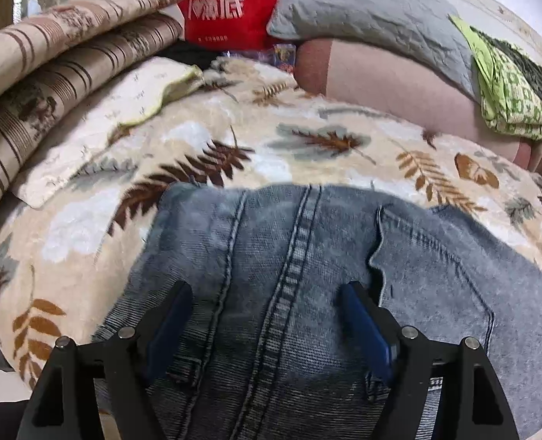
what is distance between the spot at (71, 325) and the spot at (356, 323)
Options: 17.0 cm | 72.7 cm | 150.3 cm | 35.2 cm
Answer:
17.0 cm
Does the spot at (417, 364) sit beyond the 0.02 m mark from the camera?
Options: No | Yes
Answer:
Yes
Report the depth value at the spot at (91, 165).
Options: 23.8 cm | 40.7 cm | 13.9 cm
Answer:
23.8 cm
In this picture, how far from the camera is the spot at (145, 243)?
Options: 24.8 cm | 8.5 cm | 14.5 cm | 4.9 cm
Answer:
14.5 cm
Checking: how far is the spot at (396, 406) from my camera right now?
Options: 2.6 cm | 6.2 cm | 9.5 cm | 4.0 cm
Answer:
4.0 cm
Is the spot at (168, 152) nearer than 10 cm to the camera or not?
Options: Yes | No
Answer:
No
